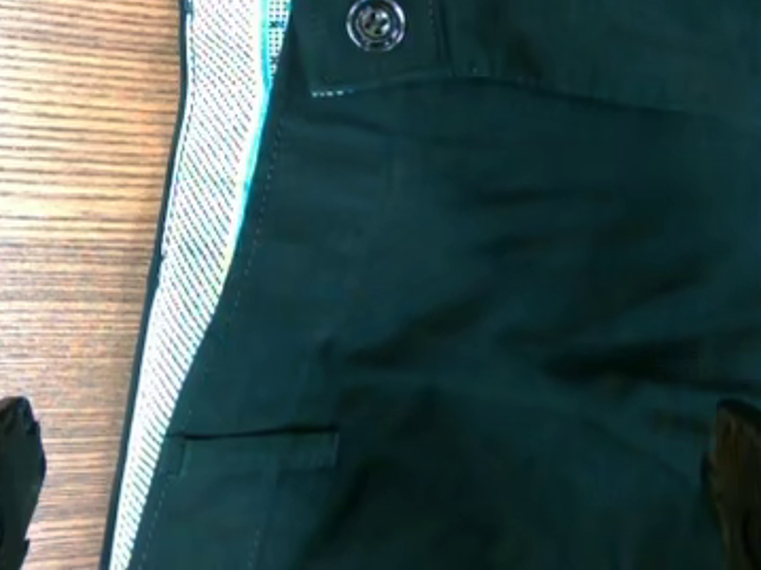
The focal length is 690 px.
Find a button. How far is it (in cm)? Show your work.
Pixel: (374, 11)
Edges: (348, 24), (403, 24)
Size in the image = 403 - 348 = 55 px
Actual size ≈ 1.6 cm
Distance from the camera = focal length * actual size / size in the image = 690 * 1.6 / 55 = 20.1 cm
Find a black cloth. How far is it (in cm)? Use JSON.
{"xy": [670, 191], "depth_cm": 23.0}
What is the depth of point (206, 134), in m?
0.184
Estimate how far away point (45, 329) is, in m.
0.185
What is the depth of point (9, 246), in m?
0.179
